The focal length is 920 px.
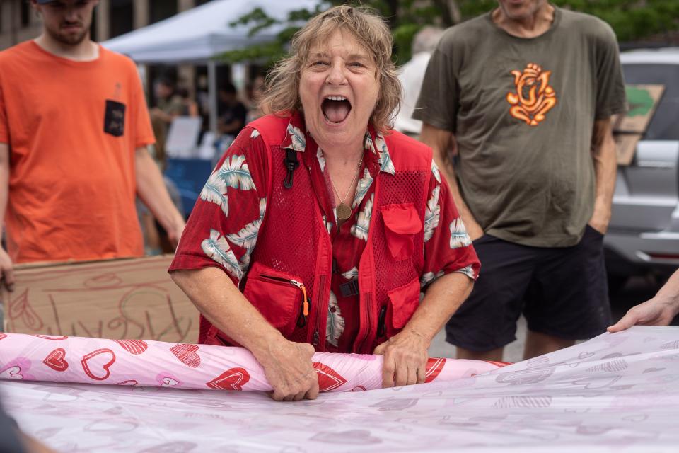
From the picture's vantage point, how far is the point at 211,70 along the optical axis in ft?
49.1

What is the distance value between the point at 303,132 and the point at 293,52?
267mm

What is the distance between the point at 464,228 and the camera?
2.84 m

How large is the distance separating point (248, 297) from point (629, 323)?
1.11 meters

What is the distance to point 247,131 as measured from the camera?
103 inches

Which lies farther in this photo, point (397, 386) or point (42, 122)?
point (42, 122)

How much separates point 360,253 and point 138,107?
1.66 meters

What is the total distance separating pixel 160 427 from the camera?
1978 millimetres

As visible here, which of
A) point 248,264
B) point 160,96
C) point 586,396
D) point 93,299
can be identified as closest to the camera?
point 586,396

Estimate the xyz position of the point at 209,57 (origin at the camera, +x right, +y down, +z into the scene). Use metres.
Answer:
(-1.89, -2.46, 13.44)

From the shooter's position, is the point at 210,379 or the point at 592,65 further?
the point at 592,65

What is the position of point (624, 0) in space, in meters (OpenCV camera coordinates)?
(3.34, -2.64, 10.77)

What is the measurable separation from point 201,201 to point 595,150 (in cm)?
200

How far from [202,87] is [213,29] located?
9.83m

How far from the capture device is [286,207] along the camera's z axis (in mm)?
2590

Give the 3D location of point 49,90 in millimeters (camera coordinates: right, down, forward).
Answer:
(-1119, -522, 3551)

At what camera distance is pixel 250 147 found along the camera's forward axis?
256 cm

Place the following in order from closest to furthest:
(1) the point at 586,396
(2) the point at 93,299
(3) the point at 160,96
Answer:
(1) the point at 586,396, (2) the point at 93,299, (3) the point at 160,96

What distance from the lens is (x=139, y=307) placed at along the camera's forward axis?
11.6 ft

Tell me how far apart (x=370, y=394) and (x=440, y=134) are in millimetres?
1608

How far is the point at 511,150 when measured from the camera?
3596 millimetres

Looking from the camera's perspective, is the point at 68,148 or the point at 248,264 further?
the point at 68,148

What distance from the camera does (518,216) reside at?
3.62m
